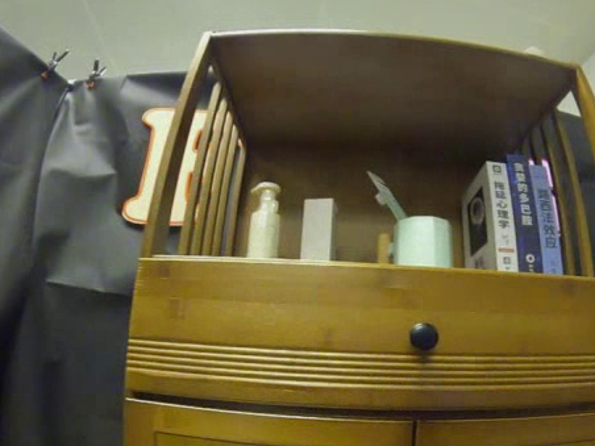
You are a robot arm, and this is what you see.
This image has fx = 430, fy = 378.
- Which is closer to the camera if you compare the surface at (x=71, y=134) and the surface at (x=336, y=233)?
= surface at (x=336, y=233)
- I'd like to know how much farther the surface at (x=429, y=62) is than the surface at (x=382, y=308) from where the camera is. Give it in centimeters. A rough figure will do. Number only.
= 27
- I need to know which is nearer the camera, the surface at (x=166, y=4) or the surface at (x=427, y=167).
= surface at (x=427, y=167)
